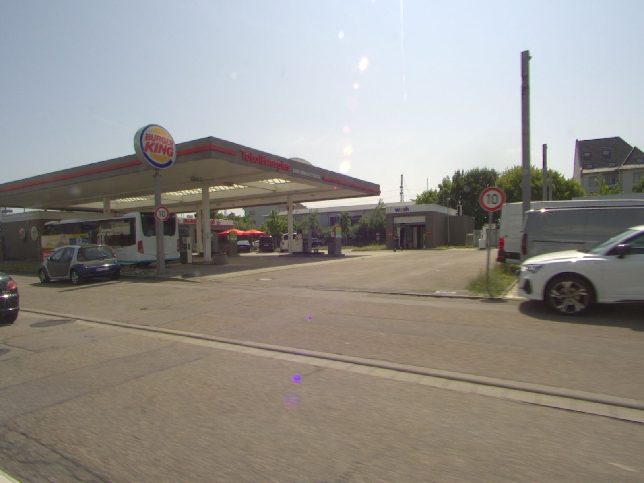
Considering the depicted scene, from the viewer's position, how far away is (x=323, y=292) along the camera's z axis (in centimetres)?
1095

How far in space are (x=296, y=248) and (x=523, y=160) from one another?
2060cm

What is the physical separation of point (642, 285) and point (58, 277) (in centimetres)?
1977

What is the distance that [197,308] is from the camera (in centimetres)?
904

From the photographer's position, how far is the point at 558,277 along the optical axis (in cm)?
751

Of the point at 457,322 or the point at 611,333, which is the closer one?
the point at 611,333

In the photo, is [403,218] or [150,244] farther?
[403,218]

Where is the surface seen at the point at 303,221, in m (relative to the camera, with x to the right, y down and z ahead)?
(-3.71, -3.85, 78.06)

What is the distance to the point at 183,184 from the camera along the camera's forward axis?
25.4 m

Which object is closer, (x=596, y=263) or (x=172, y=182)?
(x=596, y=263)

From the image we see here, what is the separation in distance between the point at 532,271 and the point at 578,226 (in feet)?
8.29

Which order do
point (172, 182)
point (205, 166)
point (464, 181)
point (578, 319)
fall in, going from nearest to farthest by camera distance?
point (578, 319) → point (205, 166) → point (172, 182) → point (464, 181)

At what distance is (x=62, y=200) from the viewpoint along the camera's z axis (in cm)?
3332

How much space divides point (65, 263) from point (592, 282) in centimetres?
1684

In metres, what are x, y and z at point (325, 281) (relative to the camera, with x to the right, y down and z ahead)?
(0.11, 1.28, 13.03)

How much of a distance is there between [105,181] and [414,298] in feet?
73.1

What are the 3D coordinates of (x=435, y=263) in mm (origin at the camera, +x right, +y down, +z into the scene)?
(5864, 1117, 20509)

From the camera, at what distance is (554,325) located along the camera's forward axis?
6.58m

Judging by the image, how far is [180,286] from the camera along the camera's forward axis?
42.2ft

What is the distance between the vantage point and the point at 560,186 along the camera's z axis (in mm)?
55517

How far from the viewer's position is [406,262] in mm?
21811

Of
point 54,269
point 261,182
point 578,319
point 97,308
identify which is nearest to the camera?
point 578,319

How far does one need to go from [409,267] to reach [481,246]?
20.8 meters
